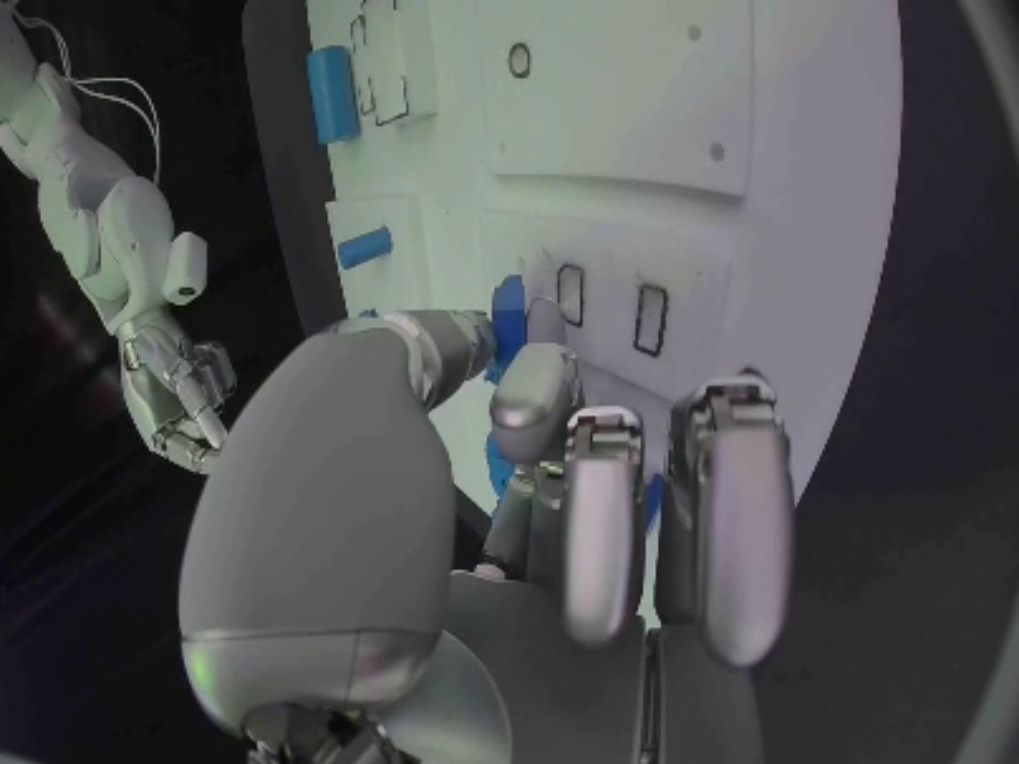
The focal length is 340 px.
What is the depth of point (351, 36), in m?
0.17
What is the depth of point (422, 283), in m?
0.23
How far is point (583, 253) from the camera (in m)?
0.13
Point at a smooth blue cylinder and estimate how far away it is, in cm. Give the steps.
Position in the image: (331, 81)
Opposite edges: (326, 49), (339, 139)
Size in pixels = sqrt((339 - 326)^2 + (139 - 49)^2) = 91 px
True size ≈ 5.4 cm
Depth = focal length * true size / size in pixels = 340 * 5.4 / 91 = 20.2 cm
